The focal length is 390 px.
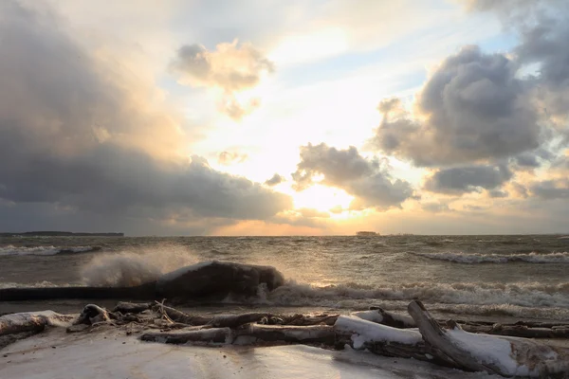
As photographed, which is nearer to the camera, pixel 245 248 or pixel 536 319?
pixel 536 319

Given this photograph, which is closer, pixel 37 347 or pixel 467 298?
pixel 37 347

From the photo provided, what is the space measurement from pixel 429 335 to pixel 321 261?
62.9 ft

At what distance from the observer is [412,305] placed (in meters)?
4.79

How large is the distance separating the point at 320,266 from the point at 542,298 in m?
11.0

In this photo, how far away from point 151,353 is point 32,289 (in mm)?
8839

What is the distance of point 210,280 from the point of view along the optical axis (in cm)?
1171

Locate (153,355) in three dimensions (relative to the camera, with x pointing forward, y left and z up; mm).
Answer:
(4680, 1577, -1998)

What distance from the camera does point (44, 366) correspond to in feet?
14.3

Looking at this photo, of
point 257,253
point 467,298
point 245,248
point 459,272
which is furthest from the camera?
point 245,248

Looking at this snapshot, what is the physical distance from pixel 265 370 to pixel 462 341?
2.36 meters

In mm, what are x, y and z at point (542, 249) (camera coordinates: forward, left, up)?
(29750, -19721, -4596)

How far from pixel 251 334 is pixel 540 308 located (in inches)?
313

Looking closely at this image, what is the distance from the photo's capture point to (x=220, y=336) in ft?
18.0

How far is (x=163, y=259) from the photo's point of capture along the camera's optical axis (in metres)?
15.7

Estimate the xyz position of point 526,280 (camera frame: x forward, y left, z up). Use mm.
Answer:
(14898, -9260, -3497)

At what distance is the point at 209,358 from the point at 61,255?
109ft

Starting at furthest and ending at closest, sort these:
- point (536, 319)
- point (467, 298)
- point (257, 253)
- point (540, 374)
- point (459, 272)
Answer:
point (257, 253) > point (459, 272) > point (467, 298) > point (536, 319) > point (540, 374)

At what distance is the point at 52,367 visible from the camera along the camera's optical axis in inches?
170

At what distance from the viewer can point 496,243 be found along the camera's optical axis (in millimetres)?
36000

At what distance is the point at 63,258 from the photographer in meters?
28.4

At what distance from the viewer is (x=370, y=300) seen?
35.2ft

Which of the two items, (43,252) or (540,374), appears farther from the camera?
(43,252)
